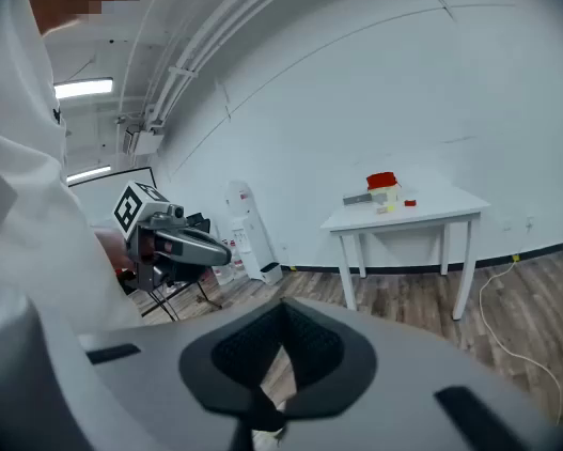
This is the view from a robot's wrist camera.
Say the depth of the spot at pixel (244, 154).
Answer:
173.9 centimetres.
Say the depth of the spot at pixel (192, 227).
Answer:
219.3 centimetres.
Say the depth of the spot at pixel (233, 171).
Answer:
193.0 centimetres.
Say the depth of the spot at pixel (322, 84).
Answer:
103.6 centimetres.
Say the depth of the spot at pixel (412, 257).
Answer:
112.6 centimetres.
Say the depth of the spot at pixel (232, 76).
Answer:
139.5 centimetres.
